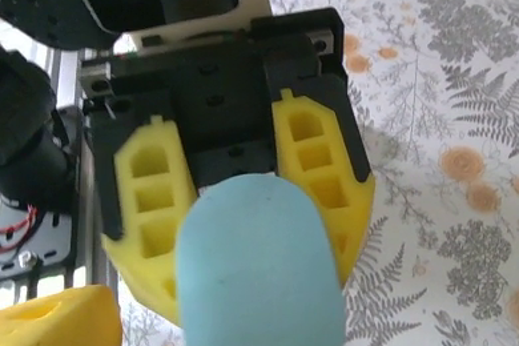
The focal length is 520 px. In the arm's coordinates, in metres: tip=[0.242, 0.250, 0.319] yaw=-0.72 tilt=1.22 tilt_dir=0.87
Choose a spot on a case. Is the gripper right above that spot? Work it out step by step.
Case: pixel (262, 304)
Spot straight below the gripper: below the picture
Gap right in the picture ≈ -0.021 m
Gap up in the picture ≈ 0.015 m
Picture right, in the arm's axes = (cos(yaw), sin(yaw)) = (cos(-0.72), sin(-0.72)) = (0.752, -0.659)
Picture up, in the arm's axes = (-sin(yaw), cos(yaw)) = (0.659, 0.752)
Move = gap right × picture right + gap up × picture up = -0.021 × (0.752, -0.659) + 0.015 × (0.659, 0.752) = (-0.006, 0.025) m
Target = tip + move = (0.242, 0.250) + (-0.006, 0.025) = (0.236, 0.275) m
Distance to move = √((-0.006)² + 0.025²) = 0.026 m
Lined up (within 0.02 m)? 0.026 ≥ 0.02, so no
